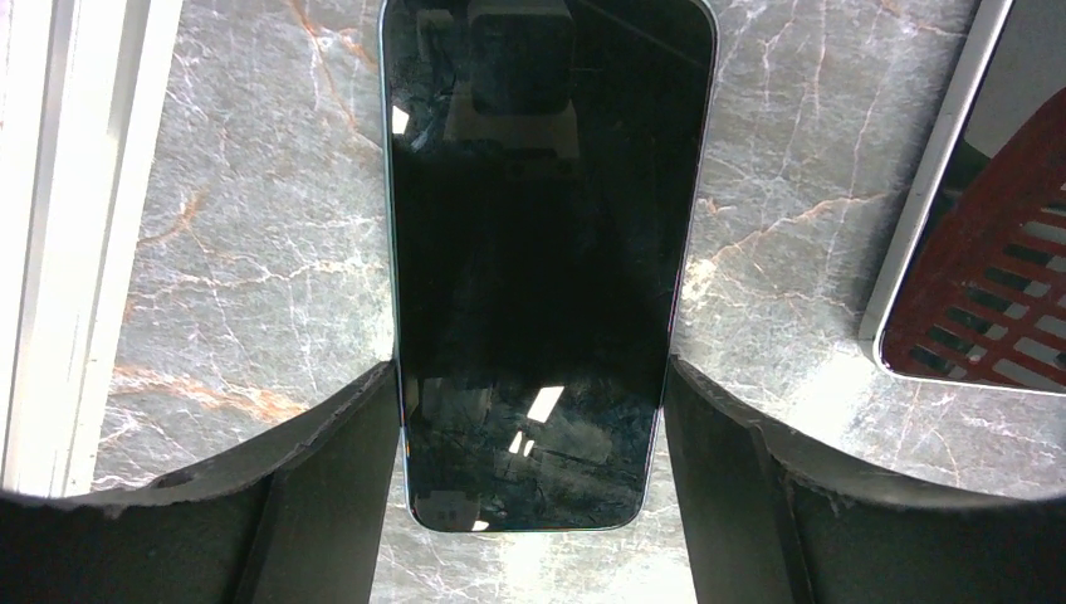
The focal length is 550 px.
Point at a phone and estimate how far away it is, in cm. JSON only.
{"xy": [549, 91], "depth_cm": 12.0}
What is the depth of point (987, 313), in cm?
13.4
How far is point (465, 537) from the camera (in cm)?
17.9
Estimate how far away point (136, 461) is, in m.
0.168
